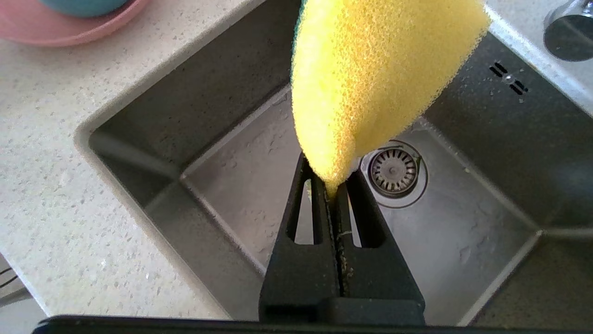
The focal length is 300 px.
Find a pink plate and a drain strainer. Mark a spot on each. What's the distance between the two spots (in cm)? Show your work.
Pink plate: pixel (34, 26), depth ≈ 28.5 cm
Drain strainer: pixel (394, 165), depth ≈ 52.4 cm
Gap in the image plane ≈ 44.3 cm
Depth gap = 52.4 - 28.5 = 23.9 cm
Distance = √(gap in the image plane² + depth gap²) = √(44.3² + 23.9²) = 50.3 cm
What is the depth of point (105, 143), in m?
0.313
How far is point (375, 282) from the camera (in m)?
0.074
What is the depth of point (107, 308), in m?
0.248
